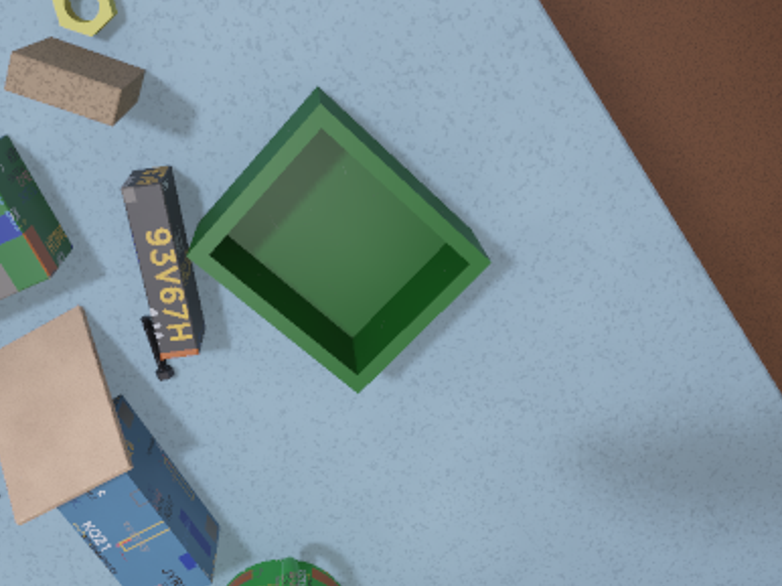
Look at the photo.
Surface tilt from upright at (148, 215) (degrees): 90
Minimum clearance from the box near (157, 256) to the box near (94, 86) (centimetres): 3.4
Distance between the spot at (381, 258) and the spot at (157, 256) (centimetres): 12.1
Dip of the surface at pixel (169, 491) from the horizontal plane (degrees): 90
